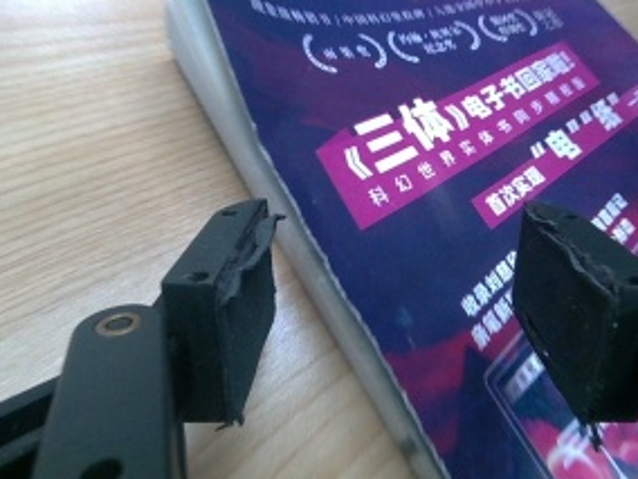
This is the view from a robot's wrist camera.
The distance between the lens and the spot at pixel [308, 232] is 11.4 cm.
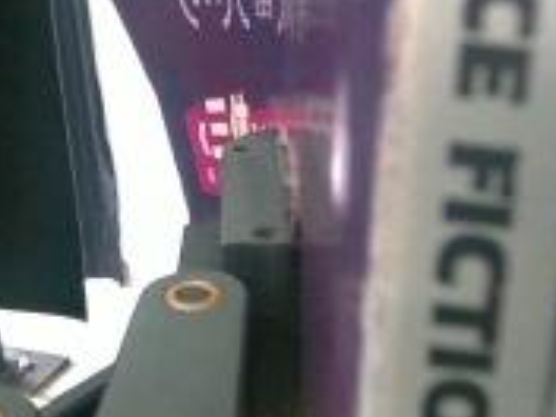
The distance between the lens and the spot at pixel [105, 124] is 188.6 cm.
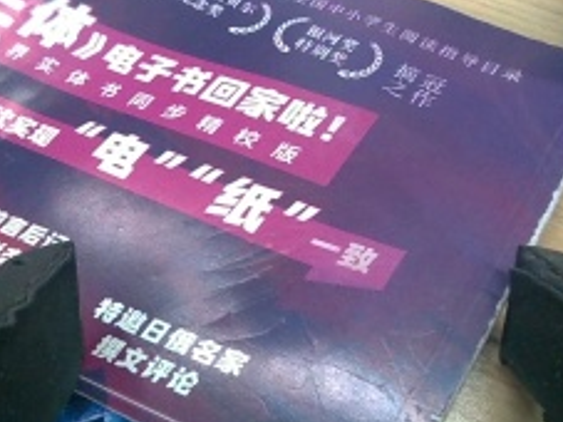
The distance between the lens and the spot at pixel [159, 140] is 12.4 cm.
